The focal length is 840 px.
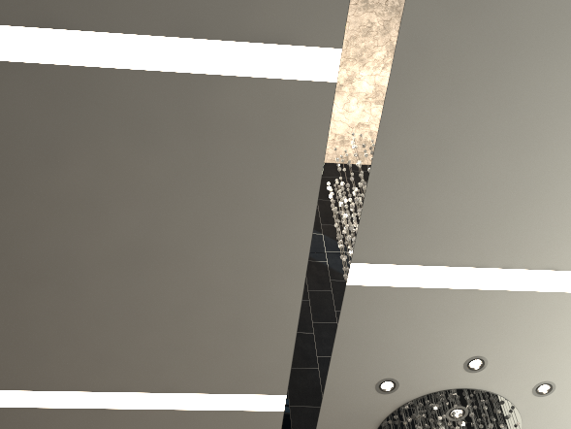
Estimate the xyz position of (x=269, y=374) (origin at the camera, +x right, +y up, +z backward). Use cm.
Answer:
(-13, -123, -640)

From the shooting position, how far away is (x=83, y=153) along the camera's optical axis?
16.9 ft

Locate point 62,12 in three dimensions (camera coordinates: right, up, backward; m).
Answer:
(-1.17, 1.03, -4.66)

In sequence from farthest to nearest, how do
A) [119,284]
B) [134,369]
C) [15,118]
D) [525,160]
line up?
[134,369]
[119,284]
[525,160]
[15,118]

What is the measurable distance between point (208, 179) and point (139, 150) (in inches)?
18.0

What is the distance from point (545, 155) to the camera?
5.40 m

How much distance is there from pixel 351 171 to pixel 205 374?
6.74ft

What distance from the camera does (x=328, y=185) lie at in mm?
5417

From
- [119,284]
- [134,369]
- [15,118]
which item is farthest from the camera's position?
[134,369]

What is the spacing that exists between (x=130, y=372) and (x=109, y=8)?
2778 millimetres

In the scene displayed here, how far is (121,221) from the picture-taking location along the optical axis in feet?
17.9

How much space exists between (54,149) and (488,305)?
3.20 meters

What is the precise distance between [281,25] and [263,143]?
28.3 inches

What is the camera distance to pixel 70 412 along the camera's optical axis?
21.4 feet

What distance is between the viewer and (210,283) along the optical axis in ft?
19.1

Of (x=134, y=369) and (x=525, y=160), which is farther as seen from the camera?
(x=134, y=369)

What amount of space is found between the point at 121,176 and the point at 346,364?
91.3 inches

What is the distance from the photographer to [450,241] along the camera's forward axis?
575cm

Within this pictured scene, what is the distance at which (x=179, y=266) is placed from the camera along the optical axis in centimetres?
571

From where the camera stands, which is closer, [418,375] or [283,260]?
[283,260]

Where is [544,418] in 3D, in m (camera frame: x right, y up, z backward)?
(2.22, -1.73, -6.98)

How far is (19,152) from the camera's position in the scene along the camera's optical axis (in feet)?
16.8

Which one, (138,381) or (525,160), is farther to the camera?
(138,381)
